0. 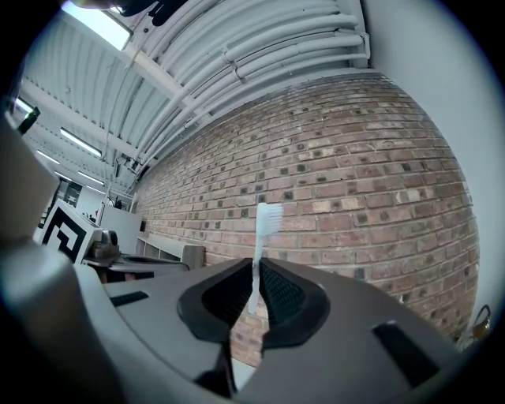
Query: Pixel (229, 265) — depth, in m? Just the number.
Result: 0.092
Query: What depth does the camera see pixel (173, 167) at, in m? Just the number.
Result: 1.190
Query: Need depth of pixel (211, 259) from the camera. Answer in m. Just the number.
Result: 0.545
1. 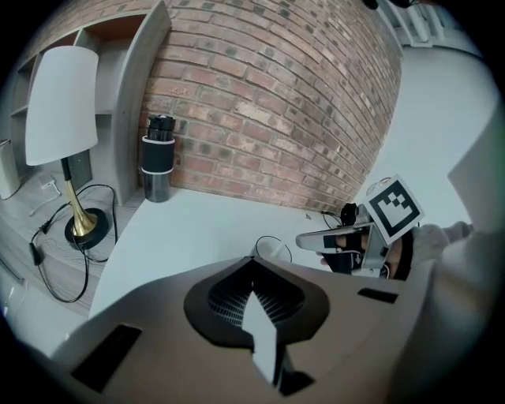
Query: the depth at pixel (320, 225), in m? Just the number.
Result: 0.612
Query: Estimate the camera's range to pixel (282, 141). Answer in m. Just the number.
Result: 0.433
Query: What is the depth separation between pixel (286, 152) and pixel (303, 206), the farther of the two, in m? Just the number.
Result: 0.212
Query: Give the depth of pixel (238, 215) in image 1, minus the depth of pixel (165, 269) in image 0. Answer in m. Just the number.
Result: 0.318
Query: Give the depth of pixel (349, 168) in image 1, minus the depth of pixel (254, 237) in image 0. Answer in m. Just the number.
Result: 0.135
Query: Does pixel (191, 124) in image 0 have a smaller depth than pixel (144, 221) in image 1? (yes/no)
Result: No.
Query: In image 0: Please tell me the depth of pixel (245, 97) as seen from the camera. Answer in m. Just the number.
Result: 0.899
